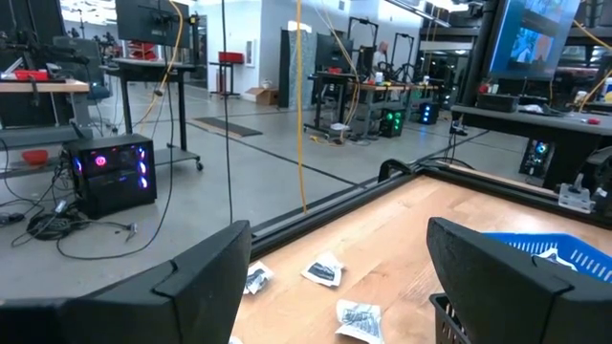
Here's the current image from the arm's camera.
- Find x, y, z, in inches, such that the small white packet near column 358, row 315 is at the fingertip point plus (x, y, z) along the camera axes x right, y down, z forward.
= (1.6, 4.8, 7.9)
